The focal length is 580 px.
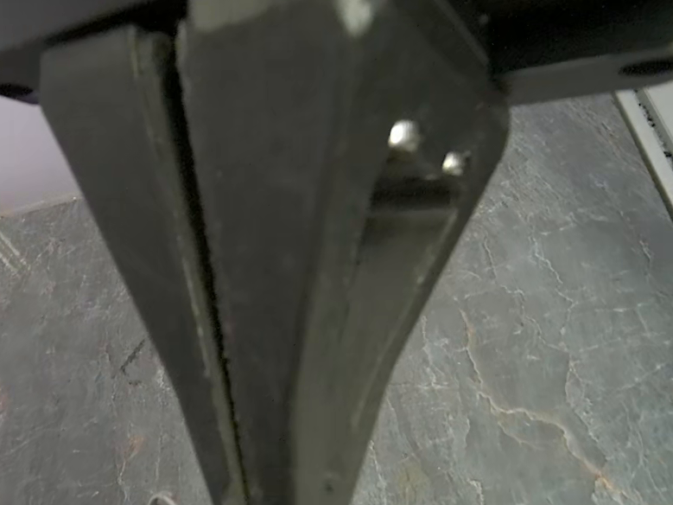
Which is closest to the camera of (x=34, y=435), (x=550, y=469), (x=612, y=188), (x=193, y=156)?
(x=193, y=156)

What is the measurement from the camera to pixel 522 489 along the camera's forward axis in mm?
376

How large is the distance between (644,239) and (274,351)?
1.493 feet

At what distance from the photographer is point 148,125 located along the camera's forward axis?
6.9cm

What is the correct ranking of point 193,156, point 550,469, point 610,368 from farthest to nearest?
point 610,368, point 550,469, point 193,156

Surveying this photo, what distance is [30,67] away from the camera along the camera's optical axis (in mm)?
80

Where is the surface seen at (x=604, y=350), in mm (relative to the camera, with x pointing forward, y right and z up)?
(425, 163, -62)

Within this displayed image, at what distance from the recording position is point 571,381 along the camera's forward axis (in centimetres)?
41.6

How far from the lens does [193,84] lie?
0.064 meters

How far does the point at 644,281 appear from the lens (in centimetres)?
45.3

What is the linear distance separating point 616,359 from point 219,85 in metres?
0.410

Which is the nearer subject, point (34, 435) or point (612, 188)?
point (34, 435)

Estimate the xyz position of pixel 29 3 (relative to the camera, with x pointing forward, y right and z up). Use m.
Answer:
(0.073, -0.041, 0.031)

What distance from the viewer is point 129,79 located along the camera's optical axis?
0.068 m

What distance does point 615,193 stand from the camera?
0.507 m

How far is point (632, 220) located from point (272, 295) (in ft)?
1.533

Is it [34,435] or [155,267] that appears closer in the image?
[155,267]

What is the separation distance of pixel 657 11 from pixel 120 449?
0.439 m

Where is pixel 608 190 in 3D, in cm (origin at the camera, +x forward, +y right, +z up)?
(51.0, 19.3, 3.9)

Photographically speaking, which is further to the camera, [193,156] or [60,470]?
[60,470]

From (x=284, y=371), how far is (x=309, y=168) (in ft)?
0.079

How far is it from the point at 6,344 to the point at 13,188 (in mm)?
255

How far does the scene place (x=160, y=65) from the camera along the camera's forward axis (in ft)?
0.226
